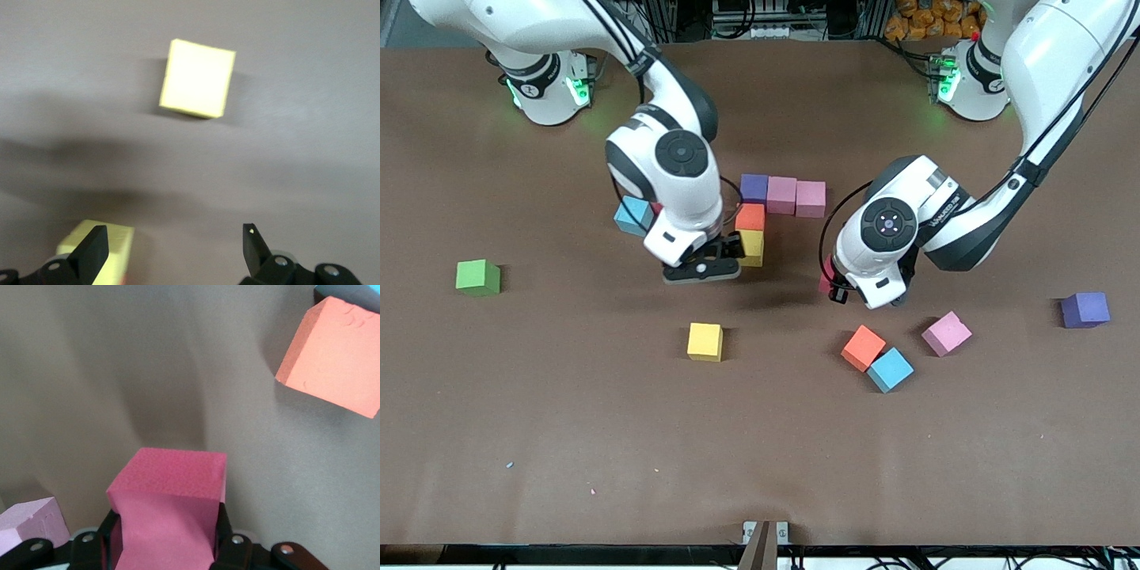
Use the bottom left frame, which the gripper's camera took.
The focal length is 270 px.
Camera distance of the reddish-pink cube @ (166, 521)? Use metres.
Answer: Its depth is about 0.134 metres.
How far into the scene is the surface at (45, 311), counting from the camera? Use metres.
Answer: Estimated at 0.254 metres.
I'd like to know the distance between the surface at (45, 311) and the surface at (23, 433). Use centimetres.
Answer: Roughly 13.5 centimetres.
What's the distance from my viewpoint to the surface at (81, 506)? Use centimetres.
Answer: Roughly 30.6 centimetres from the viewpoint.
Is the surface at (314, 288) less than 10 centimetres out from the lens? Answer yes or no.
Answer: no
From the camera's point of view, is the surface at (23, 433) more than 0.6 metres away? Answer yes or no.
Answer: no
